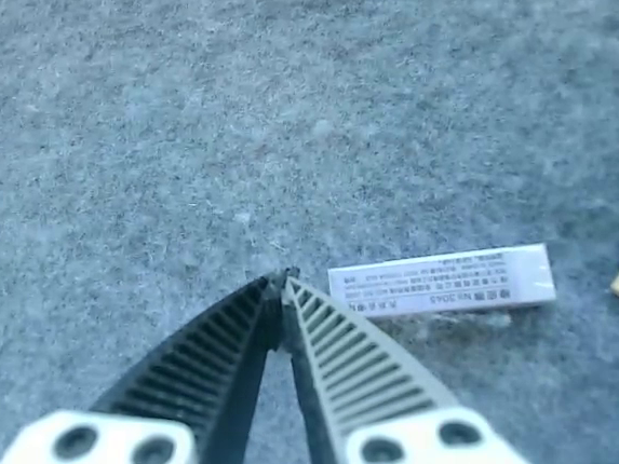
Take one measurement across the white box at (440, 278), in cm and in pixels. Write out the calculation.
Physical size: about 1.5 cm
Edges: (438, 255), (444, 311)
Size in the image = sqrt((444 - 438)^2 + (311 - 255)^2) = 56 px
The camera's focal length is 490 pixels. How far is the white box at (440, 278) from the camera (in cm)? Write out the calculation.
Depth = focal length * physical size / size in the image = 490 * 1.5 / 56 = 13.1 cm
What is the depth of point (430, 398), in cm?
8.1
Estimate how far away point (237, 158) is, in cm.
17.9
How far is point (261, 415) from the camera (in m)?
0.156
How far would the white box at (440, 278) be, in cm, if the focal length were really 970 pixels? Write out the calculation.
Depth = focal length * physical size / size in the image = 970 * 1.5 / 56 = 26.0 cm
